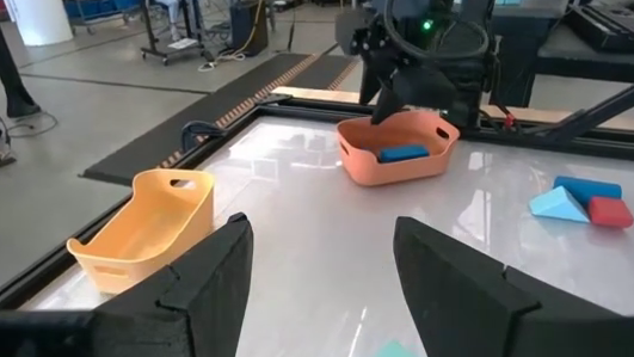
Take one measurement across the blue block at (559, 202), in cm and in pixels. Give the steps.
True size ≈ 3.5 cm
Edges: (558, 217), (562, 188)
Size in the image = √((562 - 558)² + (217 - 188)²) = 29 px
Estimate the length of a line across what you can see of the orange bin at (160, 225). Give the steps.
True size ≈ 16.8 cm
Edges: (85, 270), (211, 176)
Size in the image = √((211 - 85)² + (270 - 176)²) = 157 px
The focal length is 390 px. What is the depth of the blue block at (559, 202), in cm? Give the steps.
Depth = focal length · true size / size in the image = 390 · 3.5 / 29 = 47.1 cm
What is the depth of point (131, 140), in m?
2.723
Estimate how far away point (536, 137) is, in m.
0.589
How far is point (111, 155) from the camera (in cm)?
254.2
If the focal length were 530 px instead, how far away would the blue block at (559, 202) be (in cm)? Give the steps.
Depth = focal length · true size / size in the image = 530 · 3.5 / 29 = 64.0 cm
